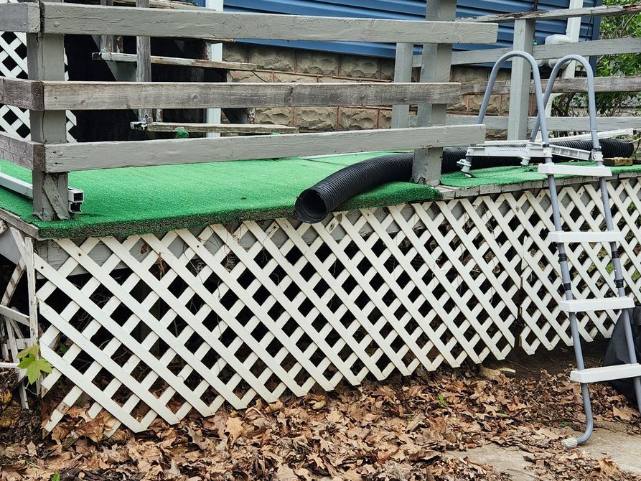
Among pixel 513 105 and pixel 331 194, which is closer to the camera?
pixel 331 194

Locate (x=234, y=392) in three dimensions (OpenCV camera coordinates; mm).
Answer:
(-388, 685, 4004)

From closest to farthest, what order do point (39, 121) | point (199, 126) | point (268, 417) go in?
point (39, 121) < point (268, 417) < point (199, 126)

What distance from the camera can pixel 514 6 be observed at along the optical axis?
9.78 m

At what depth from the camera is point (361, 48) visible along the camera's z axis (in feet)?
28.0

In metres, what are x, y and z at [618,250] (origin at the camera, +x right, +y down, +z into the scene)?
(1.71, 0.06, 5.20)

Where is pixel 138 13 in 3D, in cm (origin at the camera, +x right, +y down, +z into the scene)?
(-69, -86, 341)

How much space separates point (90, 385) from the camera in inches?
140

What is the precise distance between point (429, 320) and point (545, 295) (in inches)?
37.6

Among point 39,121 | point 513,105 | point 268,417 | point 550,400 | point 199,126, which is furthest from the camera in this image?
point 513,105

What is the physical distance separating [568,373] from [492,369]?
0.48 metres

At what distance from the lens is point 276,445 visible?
382cm

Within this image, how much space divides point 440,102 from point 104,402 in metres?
2.20

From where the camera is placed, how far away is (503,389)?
4847 mm

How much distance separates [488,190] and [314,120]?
11.7 feet

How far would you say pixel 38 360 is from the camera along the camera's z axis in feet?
11.2

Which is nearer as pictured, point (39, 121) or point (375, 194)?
point (39, 121)

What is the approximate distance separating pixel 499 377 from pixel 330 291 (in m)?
1.26

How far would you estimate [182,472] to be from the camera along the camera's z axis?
3502 millimetres

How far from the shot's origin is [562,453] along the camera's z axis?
4128 mm

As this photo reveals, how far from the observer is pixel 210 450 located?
368cm

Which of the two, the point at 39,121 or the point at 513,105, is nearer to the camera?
the point at 39,121

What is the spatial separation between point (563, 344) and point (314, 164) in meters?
1.94
